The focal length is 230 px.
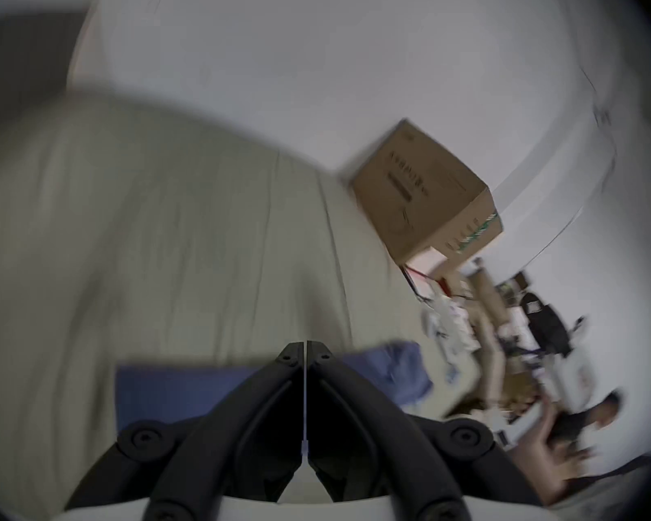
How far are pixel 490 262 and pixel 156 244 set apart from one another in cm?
313.9

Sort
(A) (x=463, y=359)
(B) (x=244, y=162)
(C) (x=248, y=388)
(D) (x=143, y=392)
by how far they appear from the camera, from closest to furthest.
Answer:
1. (C) (x=248, y=388)
2. (D) (x=143, y=392)
3. (B) (x=244, y=162)
4. (A) (x=463, y=359)

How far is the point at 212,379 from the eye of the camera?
0.251 meters

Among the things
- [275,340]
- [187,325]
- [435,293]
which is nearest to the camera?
[187,325]

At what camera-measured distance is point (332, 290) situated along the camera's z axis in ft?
1.772

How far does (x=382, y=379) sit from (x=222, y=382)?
33.9 centimetres

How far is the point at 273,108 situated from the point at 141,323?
0.939 metres

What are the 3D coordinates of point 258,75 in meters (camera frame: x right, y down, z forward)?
(-0.245, -0.720, 0.686)

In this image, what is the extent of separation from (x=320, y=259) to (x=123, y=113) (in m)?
0.738

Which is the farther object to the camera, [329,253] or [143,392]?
[329,253]

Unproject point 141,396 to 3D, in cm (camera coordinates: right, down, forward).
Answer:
(-20.2, 15.8, 17.5)

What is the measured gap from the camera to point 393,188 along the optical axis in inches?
40.81

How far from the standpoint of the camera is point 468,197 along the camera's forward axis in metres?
0.760

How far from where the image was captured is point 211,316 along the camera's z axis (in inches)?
11.94

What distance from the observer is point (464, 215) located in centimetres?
80.7

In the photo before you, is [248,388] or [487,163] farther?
[487,163]

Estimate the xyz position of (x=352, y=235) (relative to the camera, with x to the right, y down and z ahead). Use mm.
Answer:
(95, -88, 806)

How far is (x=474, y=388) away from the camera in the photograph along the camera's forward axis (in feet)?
3.474

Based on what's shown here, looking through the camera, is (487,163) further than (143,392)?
Yes

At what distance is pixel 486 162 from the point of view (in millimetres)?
1430

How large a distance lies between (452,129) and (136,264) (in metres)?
1.594

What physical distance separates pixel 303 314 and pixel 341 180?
92.0 cm

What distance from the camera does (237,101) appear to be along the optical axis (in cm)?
74.1
